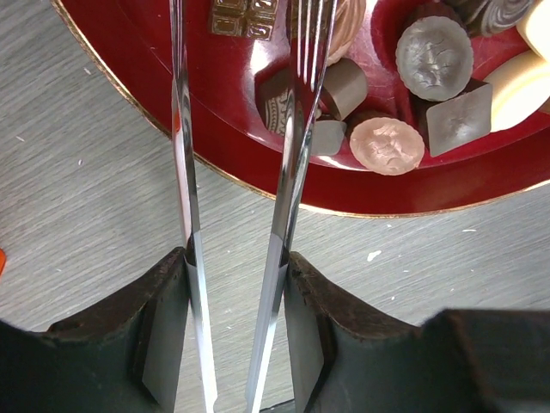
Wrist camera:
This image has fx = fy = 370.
What is the separation between the fingertips and the plate located at (528, 155), in inches? Answer: Around 6.3 inches, I'd say.
Is the chocolate located at (241, 17) positioned less than 6 inches from the arm's fingertips? Answer: yes
